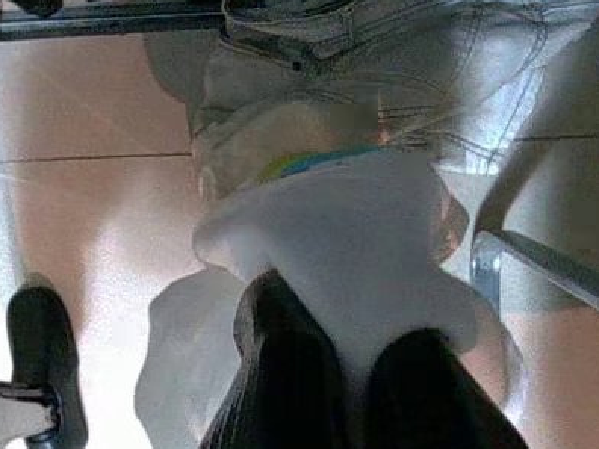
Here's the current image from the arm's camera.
The distance from the camera to the tile floor located at 41,106 is 657 millimetres.
The white garment located at 357,236 sits 89 millimetres from the camera.
The camera sees point 354,213 at a depth of 95 millimetres.
Between point 307,218 and point 185,156, the object deeper in the scene is point 185,156.
Measured point to point, the white garment located at 357,236 and point 61,188 are 621 millimetres apart.
From where the picture was taken, point 560,8 is about 581 millimetres away.
The estimated depth of point 62,343 from the camera is 631 millimetres.
Looking through the camera, point 61,188 is about 650 millimetres away.
